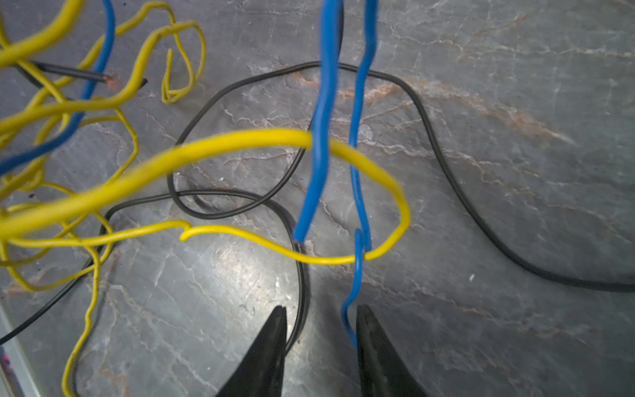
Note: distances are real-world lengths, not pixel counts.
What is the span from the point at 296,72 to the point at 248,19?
0.203 ft

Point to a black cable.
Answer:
(302, 291)

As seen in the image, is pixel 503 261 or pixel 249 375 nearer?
pixel 249 375

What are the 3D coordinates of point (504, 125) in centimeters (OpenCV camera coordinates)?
(9.8, -3.3, 11.9)

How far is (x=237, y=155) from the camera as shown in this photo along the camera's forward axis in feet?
0.48

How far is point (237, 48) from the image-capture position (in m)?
0.16

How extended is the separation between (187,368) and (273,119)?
146 millimetres

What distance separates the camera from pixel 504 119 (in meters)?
0.12

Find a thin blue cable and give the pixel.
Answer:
[358, 275]

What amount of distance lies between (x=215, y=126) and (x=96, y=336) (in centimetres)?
14.6

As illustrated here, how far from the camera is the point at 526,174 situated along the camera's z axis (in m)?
0.11

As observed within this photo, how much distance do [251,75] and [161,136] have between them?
7.7cm

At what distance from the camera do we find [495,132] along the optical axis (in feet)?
0.39

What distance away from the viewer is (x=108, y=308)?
142 millimetres

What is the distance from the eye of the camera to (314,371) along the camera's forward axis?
11.3 cm

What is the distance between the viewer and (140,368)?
131 millimetres

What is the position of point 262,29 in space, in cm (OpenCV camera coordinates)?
(-4.3, -11.0, 16.2)

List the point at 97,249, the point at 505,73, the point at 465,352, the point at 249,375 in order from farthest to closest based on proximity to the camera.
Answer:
the point at 97,249
the point at 505,73
the point at 465,352
the point at 249,375

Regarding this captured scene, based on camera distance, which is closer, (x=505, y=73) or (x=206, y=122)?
(x=505, y=73)
